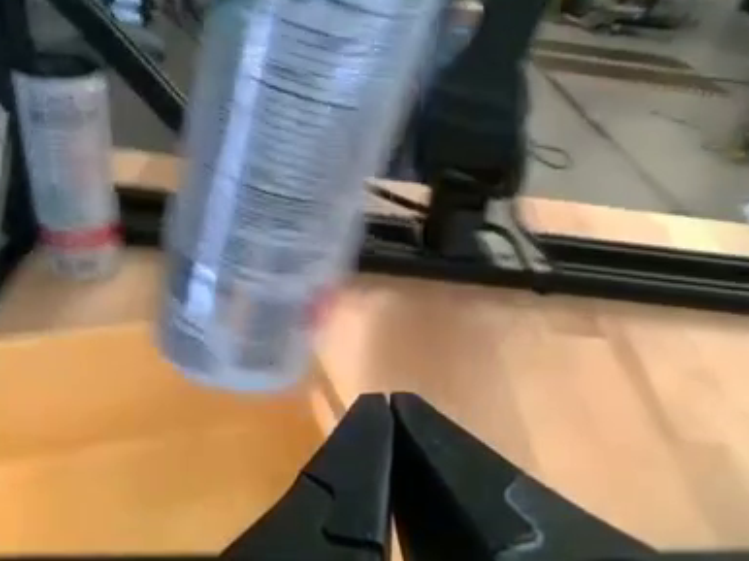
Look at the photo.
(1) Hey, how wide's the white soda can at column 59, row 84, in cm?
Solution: 5.4
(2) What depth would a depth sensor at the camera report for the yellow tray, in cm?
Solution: 34.6
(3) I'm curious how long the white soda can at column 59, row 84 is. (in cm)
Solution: 15.6
